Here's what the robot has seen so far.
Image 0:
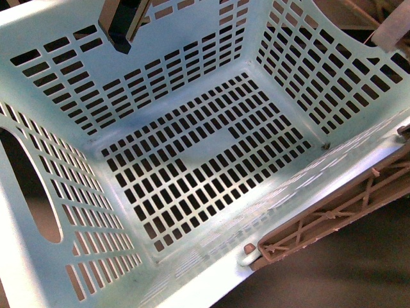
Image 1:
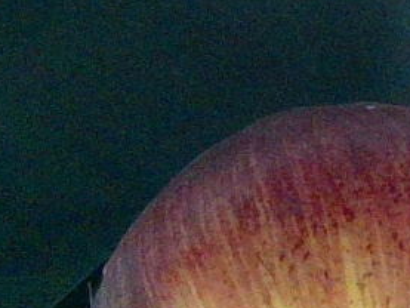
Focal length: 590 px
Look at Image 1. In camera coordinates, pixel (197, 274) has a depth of 0.060 m.
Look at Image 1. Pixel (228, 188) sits 0.065 m from the camera.
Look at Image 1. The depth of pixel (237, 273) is 0.058 m.
